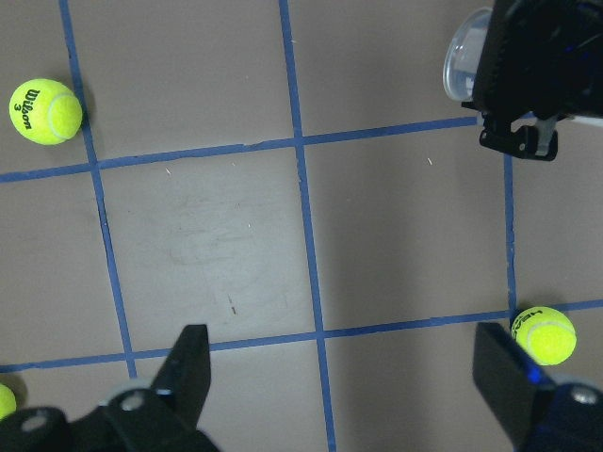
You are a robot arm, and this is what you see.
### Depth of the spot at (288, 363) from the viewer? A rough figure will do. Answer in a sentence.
The spot at (288, 363) appears at a camera distance of 22 inches.

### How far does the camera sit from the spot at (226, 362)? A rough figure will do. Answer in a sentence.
Looking through the camera, the spot at (226, 362) is about 22 inches away.

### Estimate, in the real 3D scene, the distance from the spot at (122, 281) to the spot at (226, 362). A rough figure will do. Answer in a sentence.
Measured in 3D, the distance from the spot at (122, 281) to the spot at (226, 362) is 6 inches.

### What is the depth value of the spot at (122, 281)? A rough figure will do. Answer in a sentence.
The camera is separated from the spot at (122, 281) by 21 inches.

